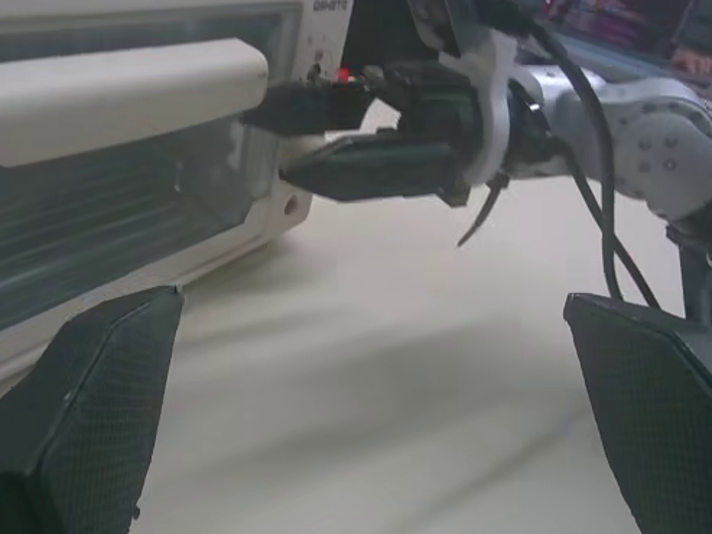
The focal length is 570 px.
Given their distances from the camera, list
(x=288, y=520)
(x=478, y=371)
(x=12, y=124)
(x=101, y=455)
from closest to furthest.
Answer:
(x=101, y=455) < (x=12, y=124) < (x=288, y=520) < (x=478, y=371)

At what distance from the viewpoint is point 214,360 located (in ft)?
0.984

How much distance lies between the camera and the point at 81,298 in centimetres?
27.5

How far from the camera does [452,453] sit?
284 mm

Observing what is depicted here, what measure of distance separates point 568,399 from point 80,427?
31.9cm

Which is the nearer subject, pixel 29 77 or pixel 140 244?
pixel 29 77

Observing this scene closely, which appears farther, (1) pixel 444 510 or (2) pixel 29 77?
(1) pixel 444 510

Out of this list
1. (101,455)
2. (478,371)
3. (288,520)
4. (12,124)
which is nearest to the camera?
(101,455)

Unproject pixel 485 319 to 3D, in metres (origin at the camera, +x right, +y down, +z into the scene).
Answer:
(0.086, 0.035, 0.381)

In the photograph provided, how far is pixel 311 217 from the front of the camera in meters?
0.434

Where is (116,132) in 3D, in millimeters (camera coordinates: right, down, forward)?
(-86, -48, 201)

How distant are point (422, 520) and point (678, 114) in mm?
229

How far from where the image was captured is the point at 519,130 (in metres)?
0.289

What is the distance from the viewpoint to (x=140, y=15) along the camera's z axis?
0.214 metres

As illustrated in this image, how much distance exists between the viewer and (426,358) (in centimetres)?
33.7

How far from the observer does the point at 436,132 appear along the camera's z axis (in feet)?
0.855

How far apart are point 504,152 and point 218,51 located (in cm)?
14.3

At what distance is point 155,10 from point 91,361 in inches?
7.62

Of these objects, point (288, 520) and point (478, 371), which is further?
point (478, 371)

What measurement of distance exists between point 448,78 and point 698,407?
0.233 meters

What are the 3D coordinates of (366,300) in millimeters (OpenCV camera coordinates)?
(6, 22, 370)

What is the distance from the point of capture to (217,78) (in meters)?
0.227
